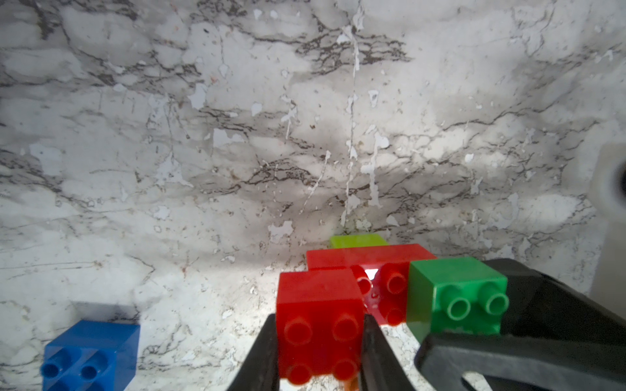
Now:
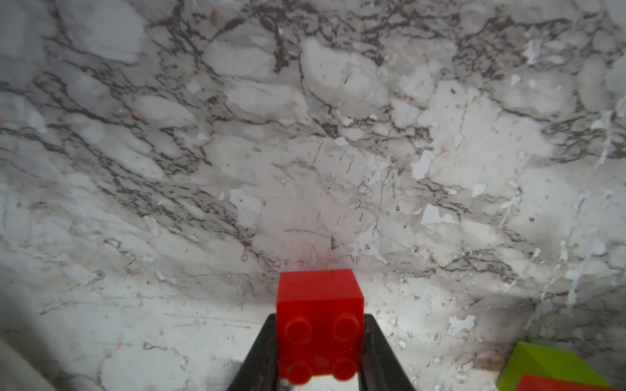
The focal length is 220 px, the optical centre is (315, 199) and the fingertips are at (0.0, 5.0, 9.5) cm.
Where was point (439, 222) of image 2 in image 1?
[230, 142]
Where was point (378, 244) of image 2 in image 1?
[179, 171]
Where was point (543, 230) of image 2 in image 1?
[327, 135]
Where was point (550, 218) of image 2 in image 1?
[329, 123]
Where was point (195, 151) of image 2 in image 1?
out of view
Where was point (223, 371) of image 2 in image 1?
[67, 315]
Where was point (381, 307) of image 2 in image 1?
[200, 227]
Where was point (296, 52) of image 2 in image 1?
[57, 20]
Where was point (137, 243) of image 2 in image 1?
out of view
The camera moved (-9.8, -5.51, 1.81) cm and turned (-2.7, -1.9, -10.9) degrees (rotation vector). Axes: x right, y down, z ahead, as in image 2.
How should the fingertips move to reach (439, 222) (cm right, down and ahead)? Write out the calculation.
Match in image 1: (230, 142)
Lens distortion: small
Without the rotation = (230, 142) rotated by (2.7, 1.9, 10.9) degrees = (250, 117)
Parallax in x = 250 − 439 = -189 px
Pixels from centre = 250 − 315 = -65 px
Depth = (focal length × move right − pixels from centre × move ahead) ÷ parallax = (220 × (-9.8) − (-65) × 1.81) ÷ (-189) = (-2156 − (-117.65)) ÷ (-189) = -2038.35 ÷ (-189) = 10.8 cm
Right of the camera = (x − centre x) × depth ÷ focal length = (439 − 315) × 10.8 ÷ 220 = 6.1 cm
Down from the camera = (y − centre y) × depth ÷ focal length = (222 − 199) × 10.8 ÷ 220 = 1.1 cm
From the fingertips = (right, down, depth) − fingertips = (6.1, 1.1, 10.8) − (0.0, 5.0, 9.5) = (6.1, -3.9, 1.3) cm
Between the fingers? no
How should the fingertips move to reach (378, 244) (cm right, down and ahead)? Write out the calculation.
Match in image 1: (179, 171)
Lens distortion: small
Without the rotation = (179, 171) rotated by (2.7, 1.9, 10.9) degrees = (196, 137)
Parallax in x = 196 − 378 = -182 px
Pixels from centre = 196 − 315 = -119 px
Depth = (focal length × move right − pixels from centre × move ahead) ÷ parallax = (220 × (-9.8) − (-119) × 1.81) ÷ (-182) = (-2156 − (-215.39)) ÷ (-182) = -1940.61 ÷ (-182) = 10.7 cm
Right of the camera = (x − centre x) × depth ÷ focal length = (378 − 315) × 10.7 ÷ 220 = 3.1 cm
Down from the camera = (y − centre y) × depth ÷ focal length = (244 − 199) × 10.7 ÷ 220 = 2.2 cm
From the fingertips = (right, down, depth) − fingertips = (3.1, 2.2, 10.7) − (0.0, 5.0, 9.5) = (3.1, -2.8, 1.2) cm
Between the fingers? no
